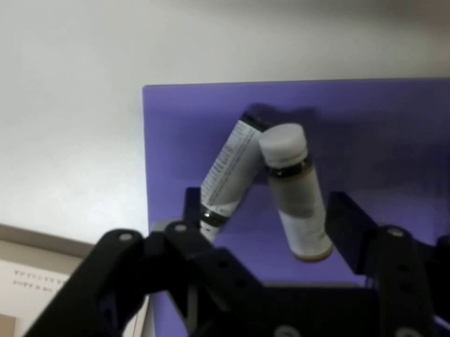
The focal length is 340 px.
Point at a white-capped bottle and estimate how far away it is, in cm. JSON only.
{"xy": [288, 159], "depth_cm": 16.7}
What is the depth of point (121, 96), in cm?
20.5
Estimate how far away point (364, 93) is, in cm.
19.6
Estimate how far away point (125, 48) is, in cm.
20.0
